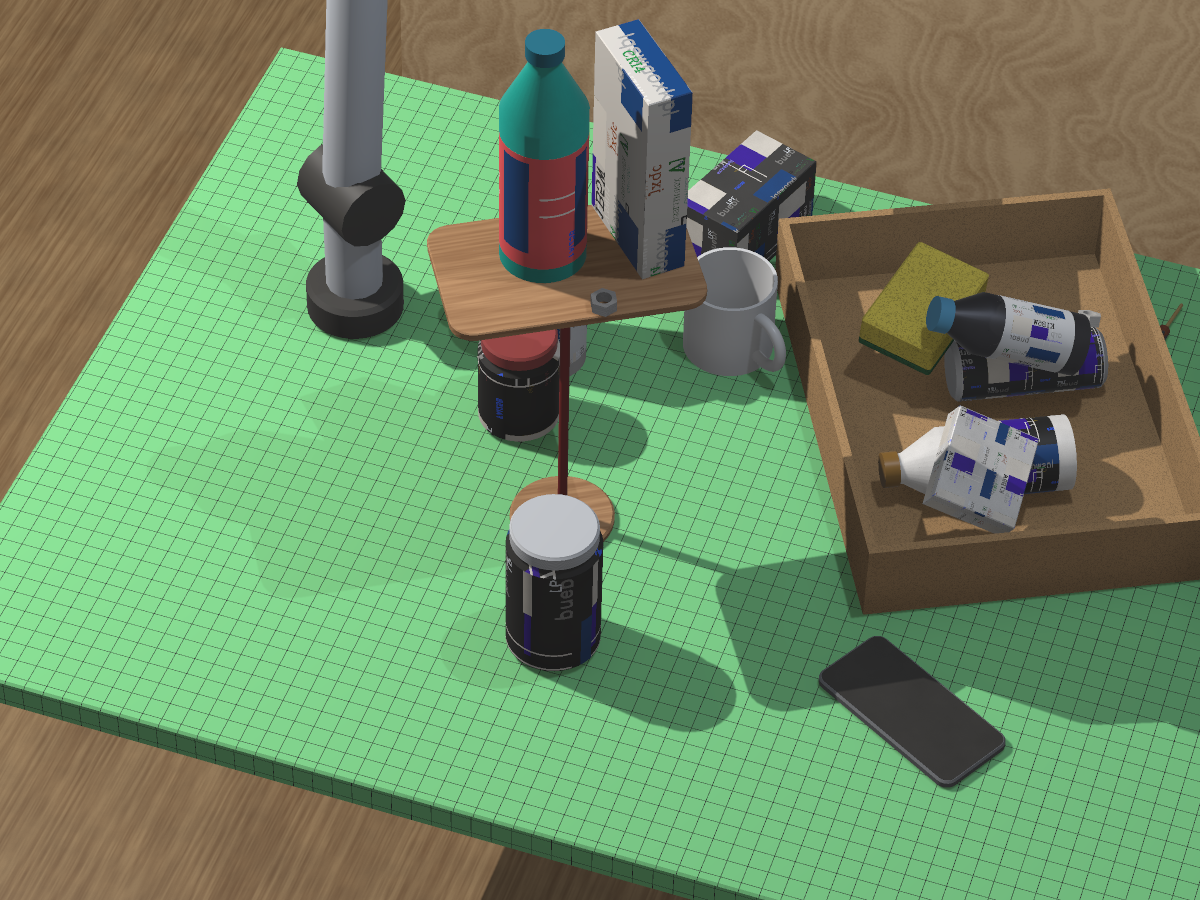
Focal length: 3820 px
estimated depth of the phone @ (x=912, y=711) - 3.07 metres
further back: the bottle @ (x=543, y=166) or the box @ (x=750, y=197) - the box
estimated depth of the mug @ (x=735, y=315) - 3.28 metres
